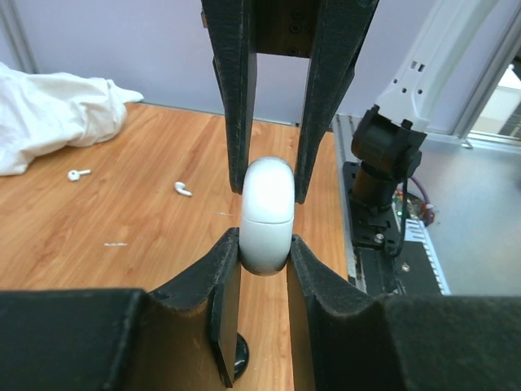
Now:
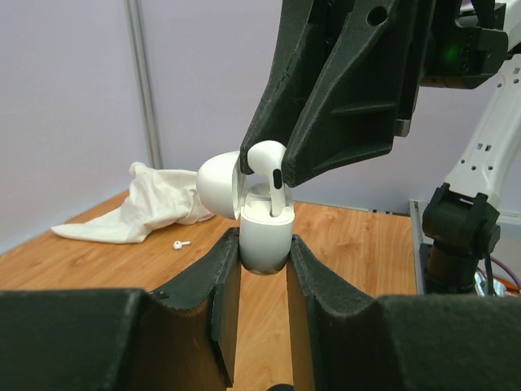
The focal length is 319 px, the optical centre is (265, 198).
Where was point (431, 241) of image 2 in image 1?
[355, 160]
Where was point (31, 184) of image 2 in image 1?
out of view
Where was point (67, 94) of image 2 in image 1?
out of view
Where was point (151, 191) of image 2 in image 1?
[22, 105]
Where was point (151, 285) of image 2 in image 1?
[44, 230]
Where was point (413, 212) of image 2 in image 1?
[336, 126]
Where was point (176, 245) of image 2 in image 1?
[71, 176]
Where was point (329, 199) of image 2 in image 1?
hidden
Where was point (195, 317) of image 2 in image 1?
on the gripper
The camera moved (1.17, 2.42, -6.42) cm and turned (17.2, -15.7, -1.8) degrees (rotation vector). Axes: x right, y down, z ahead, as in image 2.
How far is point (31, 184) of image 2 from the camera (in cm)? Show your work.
Match in image 1: out of view, so can't triangulate
Depth by eye ~ 63.9 cm
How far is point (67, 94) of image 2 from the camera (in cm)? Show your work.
Match in image 1: out of view, so can't triangulate
Depth by eye ~ 68.3 cm
